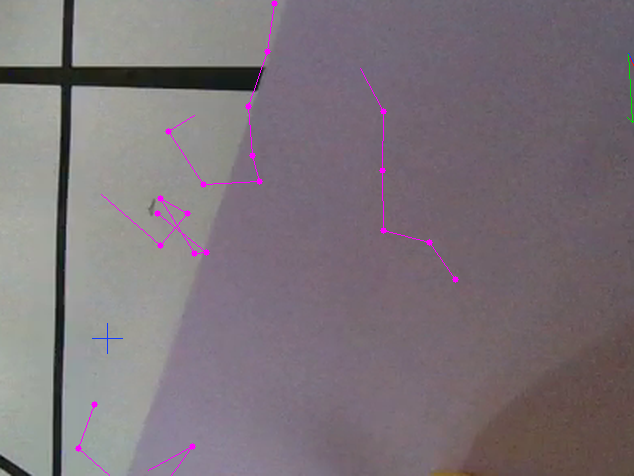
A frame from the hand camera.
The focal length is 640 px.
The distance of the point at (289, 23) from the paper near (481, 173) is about 4.1 cm.
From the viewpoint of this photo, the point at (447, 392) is 9.0 cm away.
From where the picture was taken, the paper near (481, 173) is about 8.6 cm away.
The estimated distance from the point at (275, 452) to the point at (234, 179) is 4.8 cm.
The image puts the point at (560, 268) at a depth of 8.0 cm.
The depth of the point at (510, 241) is 8.4 cm.
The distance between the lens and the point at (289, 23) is 10.4 cm.
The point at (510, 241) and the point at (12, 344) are 13.0 cm apart.
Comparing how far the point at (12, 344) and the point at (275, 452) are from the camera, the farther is the point at (12, 344).
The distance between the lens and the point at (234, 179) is 11.2 cm.
